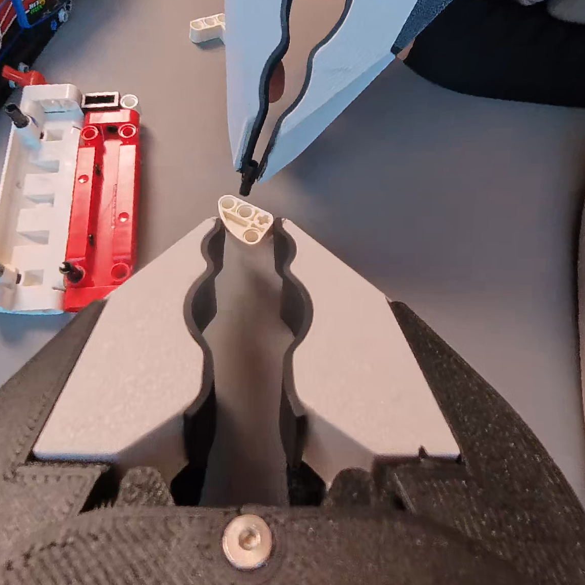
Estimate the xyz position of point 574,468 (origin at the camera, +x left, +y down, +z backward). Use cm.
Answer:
(-11.4, 7.1, -19.0)

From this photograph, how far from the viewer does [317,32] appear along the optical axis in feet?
0.77

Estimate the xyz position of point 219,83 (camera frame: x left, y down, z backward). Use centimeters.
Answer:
(3.9, -10.9, -20.1)

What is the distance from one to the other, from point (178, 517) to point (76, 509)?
1.6 cm

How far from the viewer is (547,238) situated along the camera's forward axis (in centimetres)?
23.2

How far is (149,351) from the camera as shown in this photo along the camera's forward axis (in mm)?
80

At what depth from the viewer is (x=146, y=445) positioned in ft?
0.21

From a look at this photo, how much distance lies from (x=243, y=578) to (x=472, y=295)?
0.18 m

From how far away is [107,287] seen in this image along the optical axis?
14.0 centimetres

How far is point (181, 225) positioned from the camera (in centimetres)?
17.0

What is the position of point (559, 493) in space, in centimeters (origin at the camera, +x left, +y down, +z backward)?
(-3.8, 2.8, -6.6)

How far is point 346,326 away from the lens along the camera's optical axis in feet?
0.30

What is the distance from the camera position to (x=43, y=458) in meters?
0.06

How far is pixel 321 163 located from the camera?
0.20 metres
